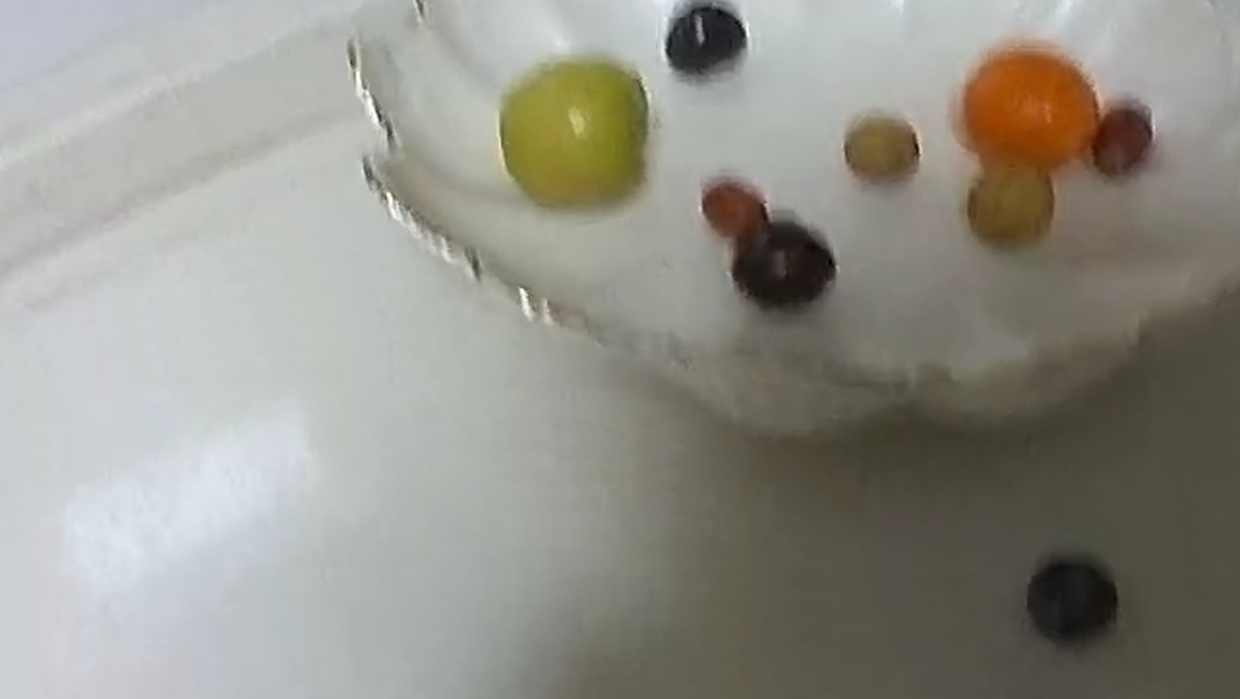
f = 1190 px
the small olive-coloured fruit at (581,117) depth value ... 33.3 cm.
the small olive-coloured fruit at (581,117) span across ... 4.5 cm.
